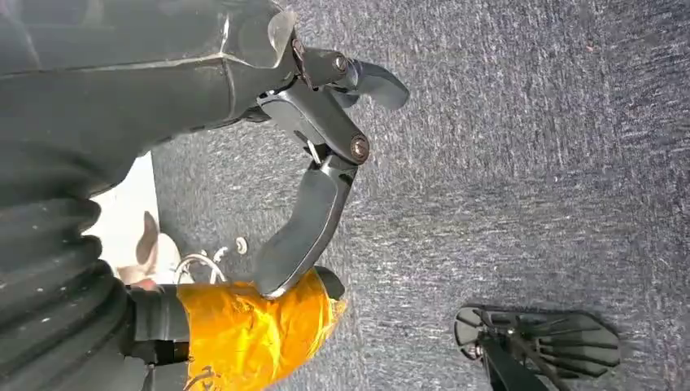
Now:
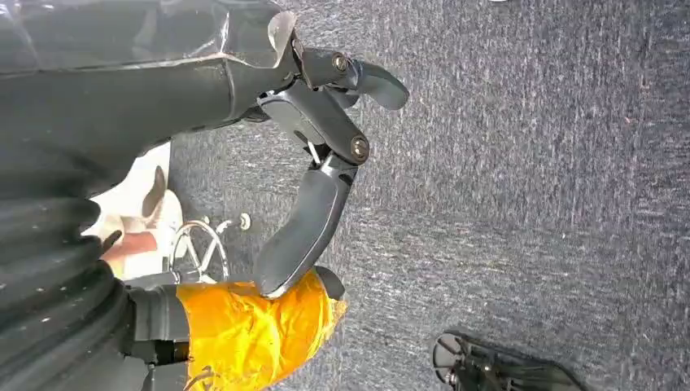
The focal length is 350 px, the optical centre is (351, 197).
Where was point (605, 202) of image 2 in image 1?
[589, 135]
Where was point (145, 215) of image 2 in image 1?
[141, 262]
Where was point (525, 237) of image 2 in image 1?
[518, 190]
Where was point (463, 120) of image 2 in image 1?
[431, 90]
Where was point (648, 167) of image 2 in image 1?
[622, 89]
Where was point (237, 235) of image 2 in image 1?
[236, 262]
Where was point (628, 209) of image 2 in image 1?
[613, 136]
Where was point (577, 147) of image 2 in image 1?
[548, 88]
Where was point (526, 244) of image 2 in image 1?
[522, 197]
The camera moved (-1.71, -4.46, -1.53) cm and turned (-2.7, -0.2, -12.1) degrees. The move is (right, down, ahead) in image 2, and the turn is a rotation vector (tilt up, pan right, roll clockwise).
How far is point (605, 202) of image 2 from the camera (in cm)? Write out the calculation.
Match in image 1: (589, 135)
Lens distortion: small
With the camera's turn undone = (589, 135) rotated by (2.7, 0.2, 12.1) degrees = (602, 170)
Parallax in y = 170 - 202 = -32 px
Pixels from centre = 170 - 197 = -27 px
Depth = (focal length * move down - pixels from centre * move ahead) / parallax = (350 * (-4.46) - (-27) * (-1.53)) / (-32) = (-1561 - 41.31) / (-32) = -1602.31 / (-32) = 50.1 cm
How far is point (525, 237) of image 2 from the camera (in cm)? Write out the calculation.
Match in image 1: (518, 190)
Lens distortion: small
With the camera's turn undone = (518, 190) rotated by (2.7, 0.2, 12.1) degrees = (519, 209)
Parallax in y = 209 - 237 = -28 px
Pixels from centre = 209 - 197 = 12 px
Depth = (focal length * move down - pixels from centre * move ahead) / parallax = (350 * (-4.46) - 12 * (-1.53)) / (-28) = (-1561 - (-18.36)) / (-28) = -1542.64 / (-28) = 55.1 cm
